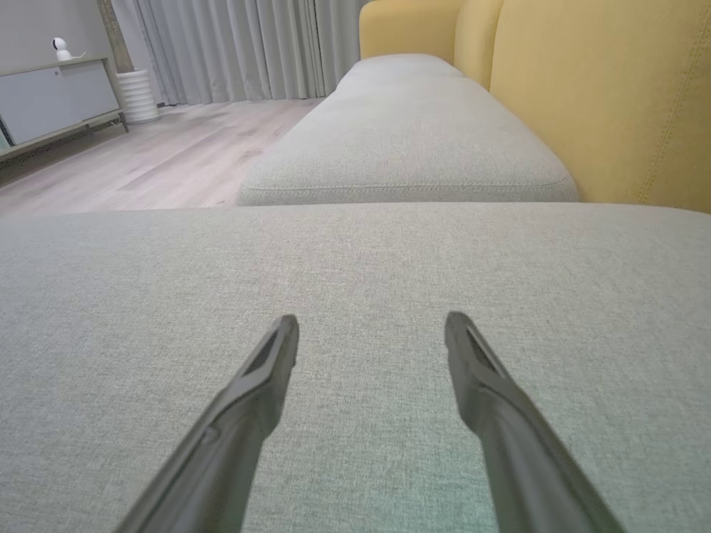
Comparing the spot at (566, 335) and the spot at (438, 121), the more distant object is the spot at (438, 121).
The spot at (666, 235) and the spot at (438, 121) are 51.0 centimeters apart.
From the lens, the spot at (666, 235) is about 30.8 centimeters away.
